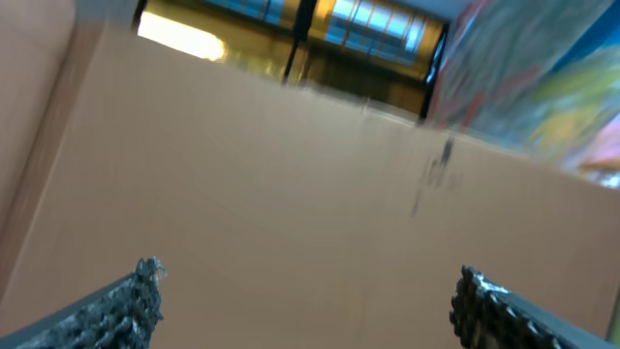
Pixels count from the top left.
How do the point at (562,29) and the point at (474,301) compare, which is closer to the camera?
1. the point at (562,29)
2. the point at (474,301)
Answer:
2
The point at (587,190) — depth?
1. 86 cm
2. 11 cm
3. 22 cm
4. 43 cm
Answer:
1
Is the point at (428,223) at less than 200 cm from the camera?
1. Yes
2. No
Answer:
1
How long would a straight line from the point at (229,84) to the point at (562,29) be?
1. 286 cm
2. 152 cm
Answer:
2
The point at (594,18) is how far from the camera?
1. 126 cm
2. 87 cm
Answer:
1
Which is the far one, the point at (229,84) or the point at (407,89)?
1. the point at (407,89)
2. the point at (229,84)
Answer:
1
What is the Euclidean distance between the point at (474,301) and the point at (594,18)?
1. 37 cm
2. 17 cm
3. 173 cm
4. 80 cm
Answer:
3
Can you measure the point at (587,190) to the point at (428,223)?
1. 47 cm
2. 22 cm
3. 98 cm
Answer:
1
